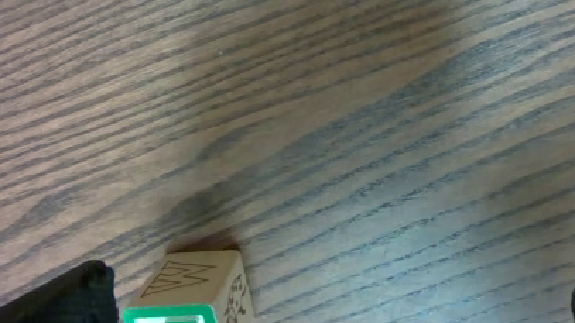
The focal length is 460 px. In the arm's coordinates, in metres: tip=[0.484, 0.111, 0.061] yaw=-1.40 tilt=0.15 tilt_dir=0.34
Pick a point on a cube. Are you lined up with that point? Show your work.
Cube: at (187, 313)
Where the gripper would land: (360, 170)
Error right in the picture: about -0.052 m
Error up in the picture: about -0.038 m
Picture right, in the arm's axes = (cos(yaw), sin(yaw)) = (cos(-1.40), sin(-1.40)) = (0.170, -0.985)
Picture up, in the arm's axes = (-sin(yaw), cos(yaw)) = (0.985, 0.170)
Move = error right * picture right + error up * picture up = -0.052 * (0.170, -0.985) + (-0.038) * (0.985, 0.170) = (-0.046, 0.045) m
New position = tip + move = (0.484, 0.111) + (-0.046, 0.045) = (0.438, 0.156) m
Distance to move = sqrt((-0.046)^2 + 0.045^2) = 0.064 m
Lined up (within 0.02 m)? 0.064 >= 0.02, so no
